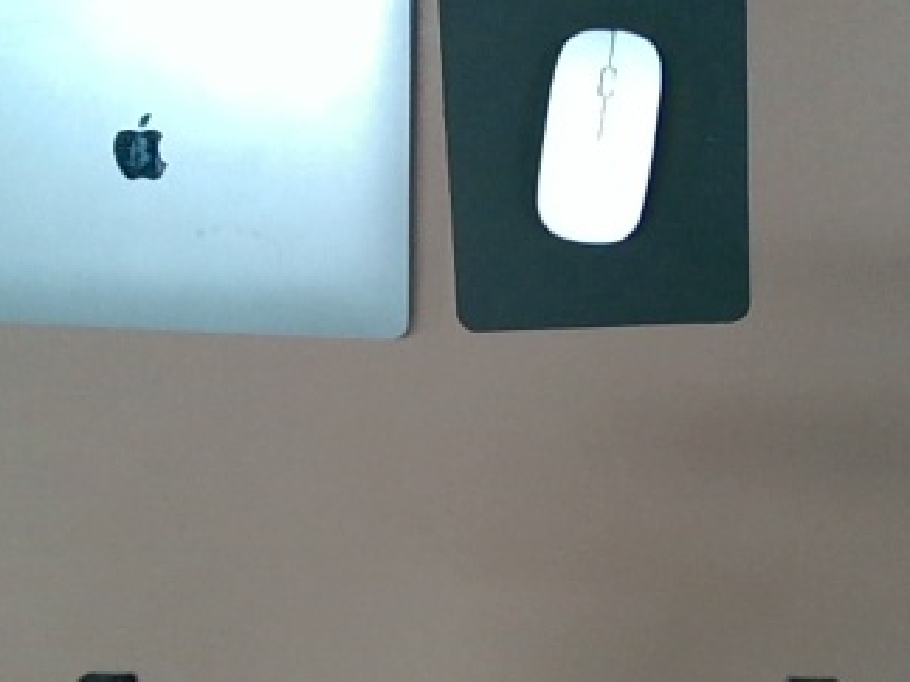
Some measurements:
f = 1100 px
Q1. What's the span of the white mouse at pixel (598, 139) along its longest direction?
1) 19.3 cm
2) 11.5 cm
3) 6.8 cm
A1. 2

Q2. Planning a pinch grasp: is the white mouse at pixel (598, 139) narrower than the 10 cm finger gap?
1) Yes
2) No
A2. 1

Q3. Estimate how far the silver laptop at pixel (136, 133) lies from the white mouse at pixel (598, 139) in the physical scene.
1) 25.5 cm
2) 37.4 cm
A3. 1

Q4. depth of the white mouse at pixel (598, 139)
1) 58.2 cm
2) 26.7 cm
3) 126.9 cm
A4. 1

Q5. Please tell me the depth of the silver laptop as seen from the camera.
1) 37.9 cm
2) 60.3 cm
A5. 2

